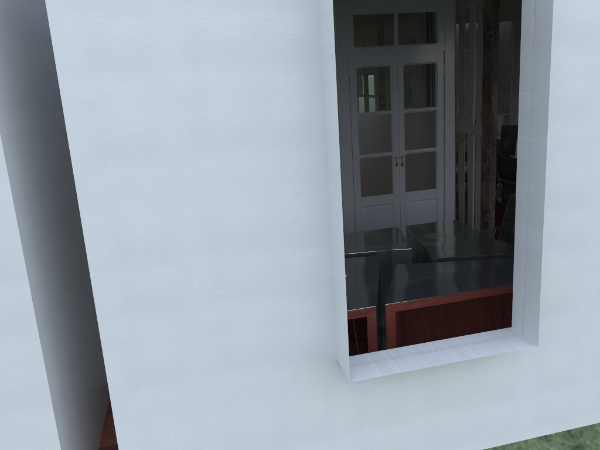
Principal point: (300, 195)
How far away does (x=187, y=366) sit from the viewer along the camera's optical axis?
2335 mm

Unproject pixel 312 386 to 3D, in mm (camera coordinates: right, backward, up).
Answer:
(58, -2498, -917)

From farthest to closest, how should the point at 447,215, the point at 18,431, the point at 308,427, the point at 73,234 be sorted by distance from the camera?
the point at 447,215 → the point at 73,234 → the point at 308,427 → the point at 18,431

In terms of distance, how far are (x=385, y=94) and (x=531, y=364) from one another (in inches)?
126

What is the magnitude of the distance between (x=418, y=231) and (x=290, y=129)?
2.53 meters

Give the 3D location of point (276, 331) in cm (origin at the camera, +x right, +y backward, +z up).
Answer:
(-11, -240, -63)

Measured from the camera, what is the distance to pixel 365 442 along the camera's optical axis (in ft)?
8.65

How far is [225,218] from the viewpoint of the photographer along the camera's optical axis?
7.33 ft

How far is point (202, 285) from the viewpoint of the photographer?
2273 mm

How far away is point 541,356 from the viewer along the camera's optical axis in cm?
277

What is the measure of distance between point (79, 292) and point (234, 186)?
4.46 feet

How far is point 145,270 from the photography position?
2.20 metres

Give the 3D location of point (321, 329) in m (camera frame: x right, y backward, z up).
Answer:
(0.10, -2.45, -0.63)

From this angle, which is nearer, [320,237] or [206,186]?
[206,186]

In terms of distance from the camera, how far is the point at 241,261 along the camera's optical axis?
2289mm

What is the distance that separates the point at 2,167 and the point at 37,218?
383mm

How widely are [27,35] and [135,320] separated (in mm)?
1455

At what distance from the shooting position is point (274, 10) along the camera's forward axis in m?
2.10

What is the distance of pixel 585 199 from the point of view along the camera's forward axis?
263cm

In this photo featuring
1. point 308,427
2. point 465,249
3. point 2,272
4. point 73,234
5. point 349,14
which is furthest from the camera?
point 349,14

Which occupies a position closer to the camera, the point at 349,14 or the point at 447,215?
the point at 349,14

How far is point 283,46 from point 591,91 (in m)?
1.52

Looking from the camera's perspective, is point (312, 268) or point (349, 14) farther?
point (349, 14)
